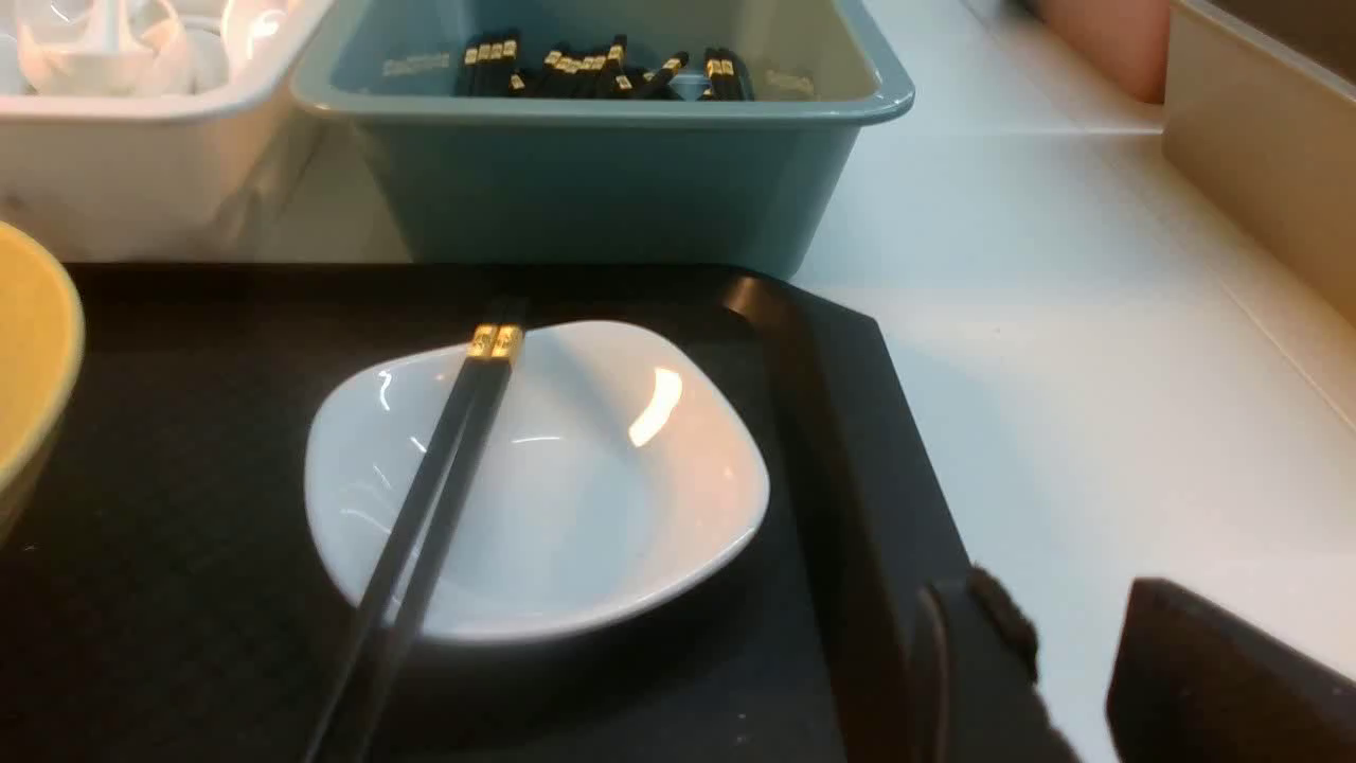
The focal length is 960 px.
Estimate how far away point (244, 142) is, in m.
0.364
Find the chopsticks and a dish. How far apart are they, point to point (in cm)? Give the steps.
Chopsticks: pixel (446, 466), depth: about 28.4 cm
Dish: pixel (613, 498), depth: about 31.0 cm
Gap in the image plane: about 4.9 cm
Depth gap = 31.0 - 28.4 = 2.6 cm
Distance = sqrt(gap in the image plane^2 + depth gap^2) = sqrt(4.9^2 + 2.6^2) = 5.5 cm
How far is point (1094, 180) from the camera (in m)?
0.510
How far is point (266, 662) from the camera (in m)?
0.261
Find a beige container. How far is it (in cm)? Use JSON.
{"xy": [1271, 128], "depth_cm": 43.8}
